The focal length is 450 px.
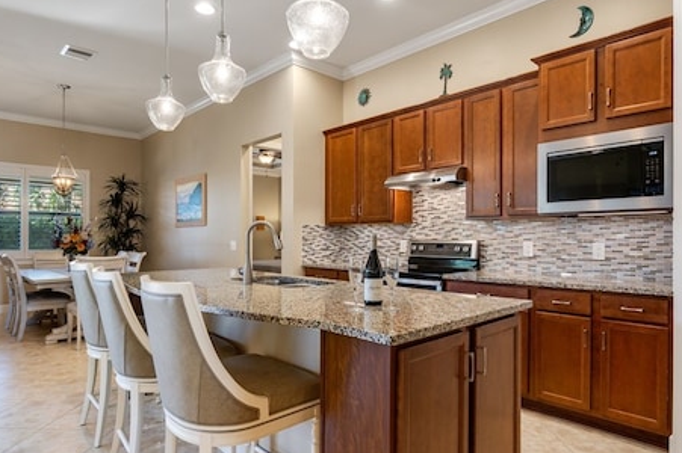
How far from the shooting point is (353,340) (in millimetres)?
1366

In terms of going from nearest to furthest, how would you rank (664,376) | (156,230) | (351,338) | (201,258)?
1. (351,338)
2. (664,376)
3. (201,258)
4. (156,230)

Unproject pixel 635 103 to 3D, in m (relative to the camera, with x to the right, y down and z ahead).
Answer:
(1.74, -0.72, 2.67)

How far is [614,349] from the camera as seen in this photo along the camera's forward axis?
2.53m

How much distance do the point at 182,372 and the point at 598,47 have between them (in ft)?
9.87

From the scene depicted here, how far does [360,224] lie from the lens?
15.2 ft

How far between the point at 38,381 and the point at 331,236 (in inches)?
117

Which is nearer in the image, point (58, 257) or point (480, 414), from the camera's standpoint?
point (480, 414)

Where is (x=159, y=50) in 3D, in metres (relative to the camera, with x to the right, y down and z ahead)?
(-1.84, -1.78, 4.63)

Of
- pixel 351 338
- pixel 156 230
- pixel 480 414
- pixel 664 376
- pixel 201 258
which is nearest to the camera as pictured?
pixel 351 338

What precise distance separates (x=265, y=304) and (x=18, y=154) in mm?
7097

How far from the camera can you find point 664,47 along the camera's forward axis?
256 centimetres

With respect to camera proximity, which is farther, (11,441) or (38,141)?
(38,141)

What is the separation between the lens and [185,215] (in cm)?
647

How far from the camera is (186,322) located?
1364 millimetres

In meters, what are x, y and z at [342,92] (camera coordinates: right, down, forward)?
(0.02, -1.52, 5.18)

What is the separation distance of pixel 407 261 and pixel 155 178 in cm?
504

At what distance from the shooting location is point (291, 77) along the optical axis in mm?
4746

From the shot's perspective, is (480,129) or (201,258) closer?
(480,129)

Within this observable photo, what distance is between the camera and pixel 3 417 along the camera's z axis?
2.83 metres

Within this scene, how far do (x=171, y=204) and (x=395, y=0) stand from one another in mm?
4649

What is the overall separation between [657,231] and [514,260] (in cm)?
98

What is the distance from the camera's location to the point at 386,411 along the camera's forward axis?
1.26 metres
